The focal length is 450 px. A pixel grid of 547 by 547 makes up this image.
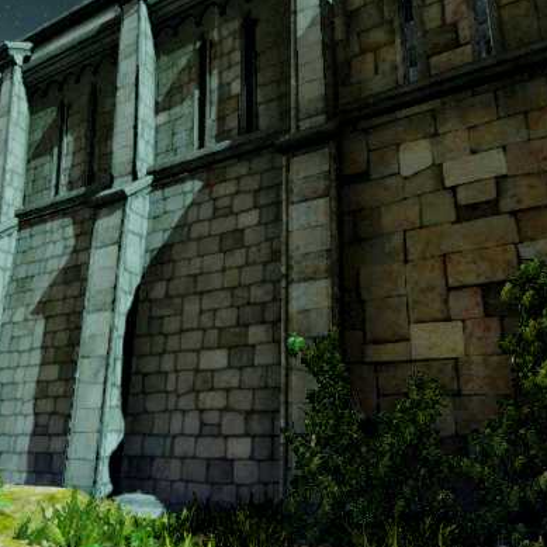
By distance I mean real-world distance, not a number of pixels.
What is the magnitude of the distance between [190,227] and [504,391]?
207 inches

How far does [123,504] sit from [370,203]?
5.56 m

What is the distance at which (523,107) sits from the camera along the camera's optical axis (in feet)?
19.8

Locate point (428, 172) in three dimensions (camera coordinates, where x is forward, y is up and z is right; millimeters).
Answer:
(6255, 1290, 2041)

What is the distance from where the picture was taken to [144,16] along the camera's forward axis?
9373mm

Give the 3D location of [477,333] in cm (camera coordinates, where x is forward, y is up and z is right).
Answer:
(521, -73, 235)

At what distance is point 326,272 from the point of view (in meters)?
5.74

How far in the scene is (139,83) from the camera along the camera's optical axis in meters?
8.86

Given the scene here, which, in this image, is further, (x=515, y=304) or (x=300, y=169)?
(x=300, y=169)

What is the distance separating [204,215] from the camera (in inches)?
302

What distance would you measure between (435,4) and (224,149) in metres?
3.68

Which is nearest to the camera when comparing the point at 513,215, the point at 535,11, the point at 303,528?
the point at 303,528

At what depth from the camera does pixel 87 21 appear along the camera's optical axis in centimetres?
1065

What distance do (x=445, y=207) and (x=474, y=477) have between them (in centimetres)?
329

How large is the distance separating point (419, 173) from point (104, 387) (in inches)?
214

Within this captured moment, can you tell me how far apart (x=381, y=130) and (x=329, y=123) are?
2.65 ft

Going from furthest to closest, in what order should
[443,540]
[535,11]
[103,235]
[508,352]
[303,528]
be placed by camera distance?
[103,235] → [535,11] → [508,352] → [303,528] → [443,540]

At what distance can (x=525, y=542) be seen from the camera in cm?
394

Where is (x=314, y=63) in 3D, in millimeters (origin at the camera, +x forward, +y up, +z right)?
(7208, 3056, 597)

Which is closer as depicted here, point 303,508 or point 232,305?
point 303,508

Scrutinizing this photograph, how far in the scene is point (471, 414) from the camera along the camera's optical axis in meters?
4.90

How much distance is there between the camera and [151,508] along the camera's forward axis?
588 cm

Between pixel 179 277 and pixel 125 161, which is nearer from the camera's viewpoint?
pixel 179 277
